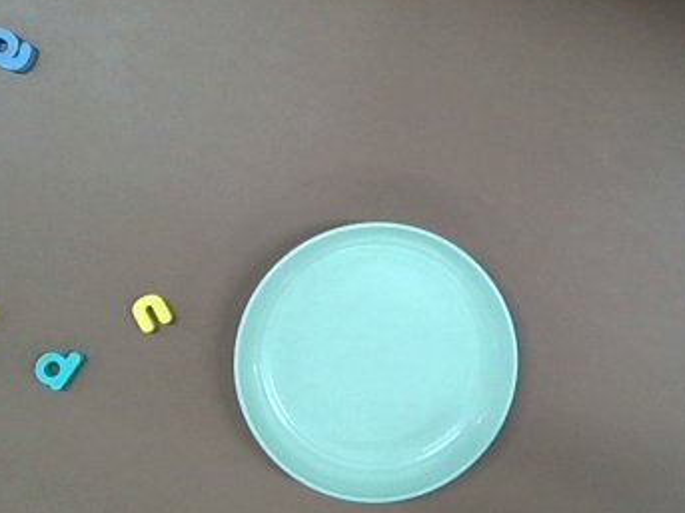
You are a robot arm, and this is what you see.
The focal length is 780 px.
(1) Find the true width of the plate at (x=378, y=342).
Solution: Just about 20.2 cm.
